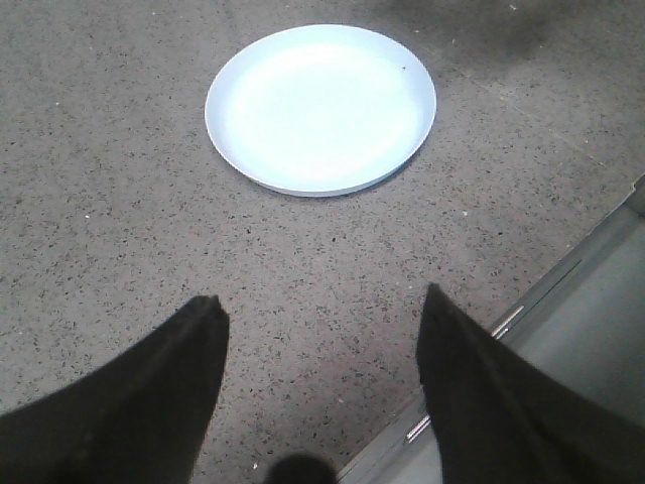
Please report the distance between the lens and the point at column 328, row 388. Measure in centimetres. Answer: 29.3
Work out how far the point at column 363, row 52 is from the camera's viewpoint. Measure in centimetres. Answer: 43.7
I'm wondering how far the point at column 160, row 379 is from the point at column 540, row 131. Measure in centimetres. Answer: 37.5
What's the depth of the point at column 618, row 99 in this frame? Measure in centimetres. Answer: 40.2
From the viewpoint of this shot, is the point at column 540, row 131 under 74 centimetres away? (yes/no) Answer: Yes.
How far is the point at column 215, row 32 from me, looking through this camera? Measure in centimetres. Answer: 48.0
From where this photo was taken, how far away is the point at column 160, row 379? Measure in centimetres. Answer: 8.5
